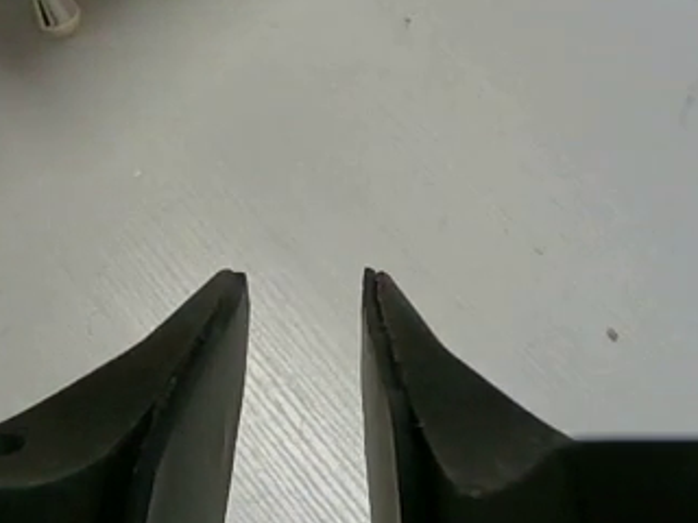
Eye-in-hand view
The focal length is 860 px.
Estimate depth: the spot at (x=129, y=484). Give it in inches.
2.8
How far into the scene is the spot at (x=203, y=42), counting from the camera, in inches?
18.0
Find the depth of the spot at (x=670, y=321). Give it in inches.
17.7
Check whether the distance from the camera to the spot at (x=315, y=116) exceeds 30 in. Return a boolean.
False
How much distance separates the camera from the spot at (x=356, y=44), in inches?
18.7
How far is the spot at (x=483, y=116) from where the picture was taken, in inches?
18.6
